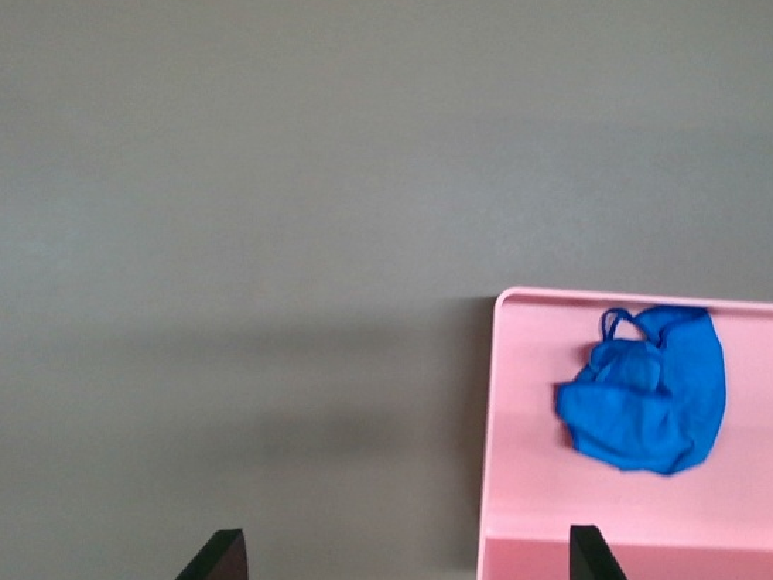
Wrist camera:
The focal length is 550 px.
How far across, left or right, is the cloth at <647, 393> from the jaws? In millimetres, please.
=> right by 177
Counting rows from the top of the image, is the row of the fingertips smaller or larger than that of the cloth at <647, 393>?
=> larger
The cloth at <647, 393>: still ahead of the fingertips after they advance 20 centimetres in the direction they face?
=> yes
